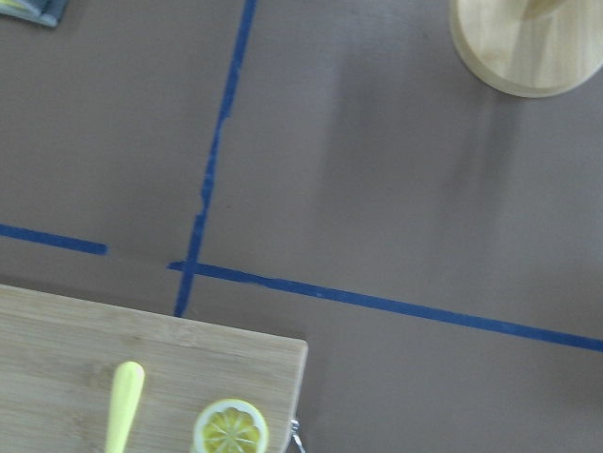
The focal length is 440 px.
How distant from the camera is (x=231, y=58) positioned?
37.9 cm

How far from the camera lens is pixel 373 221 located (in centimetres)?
37.9

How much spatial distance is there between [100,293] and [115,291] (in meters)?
0.01

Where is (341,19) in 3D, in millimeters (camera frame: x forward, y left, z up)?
(381, -35, 180)

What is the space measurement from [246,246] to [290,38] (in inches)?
7.25

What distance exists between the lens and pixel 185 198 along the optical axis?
0.38 meters

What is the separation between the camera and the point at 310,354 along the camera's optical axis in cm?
37.7

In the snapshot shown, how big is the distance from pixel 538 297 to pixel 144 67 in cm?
39.5

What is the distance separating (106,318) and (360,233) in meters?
0.22

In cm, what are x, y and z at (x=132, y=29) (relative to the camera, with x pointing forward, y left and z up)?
(37.8, 14.5, 17.0)

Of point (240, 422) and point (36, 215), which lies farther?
point (36, 215)

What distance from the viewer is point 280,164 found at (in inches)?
14.91

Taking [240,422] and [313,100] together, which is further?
[313,100]

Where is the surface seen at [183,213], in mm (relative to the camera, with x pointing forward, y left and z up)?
(378, 102, 11)

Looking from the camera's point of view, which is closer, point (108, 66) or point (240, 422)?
point (240, 422)

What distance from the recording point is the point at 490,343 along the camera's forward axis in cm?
38.0

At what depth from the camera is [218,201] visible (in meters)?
0.38

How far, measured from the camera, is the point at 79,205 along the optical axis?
14.84 inches

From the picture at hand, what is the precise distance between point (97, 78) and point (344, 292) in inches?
11.07

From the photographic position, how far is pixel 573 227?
0.38 metres

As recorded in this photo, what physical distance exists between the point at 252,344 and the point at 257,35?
0.26 meters
